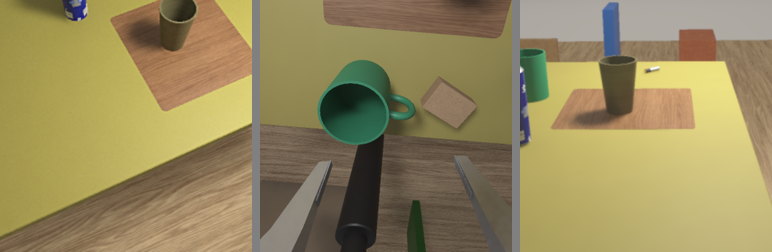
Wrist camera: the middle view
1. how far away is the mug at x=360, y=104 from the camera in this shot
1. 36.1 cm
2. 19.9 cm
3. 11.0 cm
1.
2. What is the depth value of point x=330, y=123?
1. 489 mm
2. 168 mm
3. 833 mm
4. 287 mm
4.
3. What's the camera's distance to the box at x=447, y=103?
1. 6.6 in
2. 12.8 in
2.
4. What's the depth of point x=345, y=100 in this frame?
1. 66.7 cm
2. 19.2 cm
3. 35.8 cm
3.
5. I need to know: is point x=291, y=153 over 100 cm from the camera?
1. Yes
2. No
1.
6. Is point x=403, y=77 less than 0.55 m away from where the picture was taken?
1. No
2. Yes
2.
